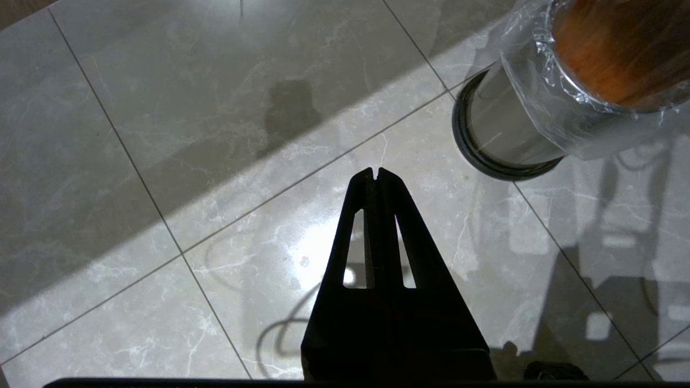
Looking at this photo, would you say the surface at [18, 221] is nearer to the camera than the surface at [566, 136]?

no

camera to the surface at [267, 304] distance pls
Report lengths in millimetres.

~645 mm

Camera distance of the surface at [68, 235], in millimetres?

~672 mm

